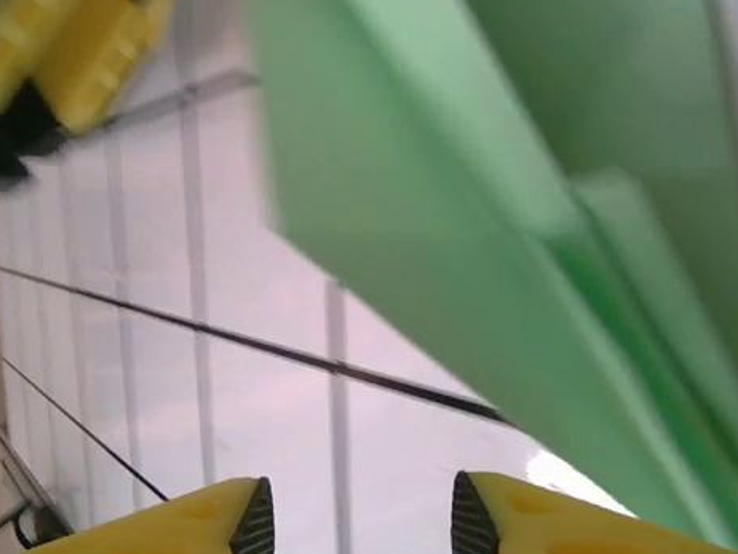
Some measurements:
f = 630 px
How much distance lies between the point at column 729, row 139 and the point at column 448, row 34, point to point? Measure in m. Around 0.071 metres.
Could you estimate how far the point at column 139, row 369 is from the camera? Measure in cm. Roughly 34.2 centimetres from the viewpoint.
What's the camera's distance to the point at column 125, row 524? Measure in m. It's roughly 0.074 metres from the lens.
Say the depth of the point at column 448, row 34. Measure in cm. Somewhere near 15.3 centimetres.
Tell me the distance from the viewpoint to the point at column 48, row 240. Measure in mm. It's about 469 millimetres away.
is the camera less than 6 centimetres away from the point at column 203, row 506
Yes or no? No
